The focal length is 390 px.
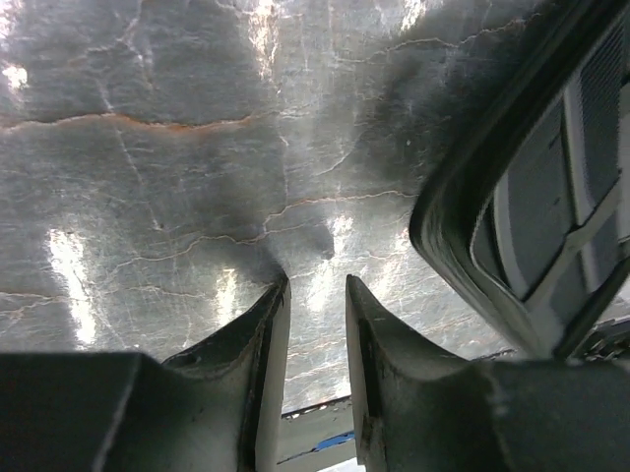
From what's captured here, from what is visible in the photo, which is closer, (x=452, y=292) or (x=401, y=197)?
(x=401, y=197)

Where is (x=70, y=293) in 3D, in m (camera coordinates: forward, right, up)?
(0.114, -0.075, -0.017)

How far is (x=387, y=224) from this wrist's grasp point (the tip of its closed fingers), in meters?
0.04

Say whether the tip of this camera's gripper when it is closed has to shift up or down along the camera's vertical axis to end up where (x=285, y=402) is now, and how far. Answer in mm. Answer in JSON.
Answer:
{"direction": "down", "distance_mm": 76}

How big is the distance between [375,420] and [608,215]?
0.615 feet

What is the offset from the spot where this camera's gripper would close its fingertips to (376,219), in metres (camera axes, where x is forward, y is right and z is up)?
(-0.003, 0.023, 0.025)

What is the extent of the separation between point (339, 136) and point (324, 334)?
107 mm

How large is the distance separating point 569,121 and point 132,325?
0.17m

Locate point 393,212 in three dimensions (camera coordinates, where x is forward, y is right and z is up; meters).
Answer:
(0.147, 0.028, 0.009)

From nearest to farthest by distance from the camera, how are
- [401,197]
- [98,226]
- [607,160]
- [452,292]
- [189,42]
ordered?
[189,42] → [98,226] → [401,197] → [607,160] → [452,292]

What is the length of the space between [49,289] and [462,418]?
0.388 feet

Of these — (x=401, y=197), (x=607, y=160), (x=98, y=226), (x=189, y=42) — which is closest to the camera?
(x=189, y=42)

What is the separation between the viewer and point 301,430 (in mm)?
254

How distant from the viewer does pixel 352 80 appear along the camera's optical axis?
0.10 m

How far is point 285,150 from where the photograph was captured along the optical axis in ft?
0.36

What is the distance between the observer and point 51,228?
0.10 m

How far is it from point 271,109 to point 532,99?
0.08 metres

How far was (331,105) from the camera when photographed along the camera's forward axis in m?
0.11

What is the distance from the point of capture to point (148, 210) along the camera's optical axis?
0.11 meters

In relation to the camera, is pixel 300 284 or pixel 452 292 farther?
pixel 452 292

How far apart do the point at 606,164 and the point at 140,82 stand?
184mm

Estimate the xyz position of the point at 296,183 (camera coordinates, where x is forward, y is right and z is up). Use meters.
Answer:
(0.120, -0.007, 0.017)

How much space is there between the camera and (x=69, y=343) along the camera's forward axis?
0.13m

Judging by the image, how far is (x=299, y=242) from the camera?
0.14m

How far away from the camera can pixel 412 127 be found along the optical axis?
0.405ft

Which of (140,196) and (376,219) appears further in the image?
(376,219)

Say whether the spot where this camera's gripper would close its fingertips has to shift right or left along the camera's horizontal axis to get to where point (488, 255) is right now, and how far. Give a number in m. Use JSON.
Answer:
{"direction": "right", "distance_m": 0.072}
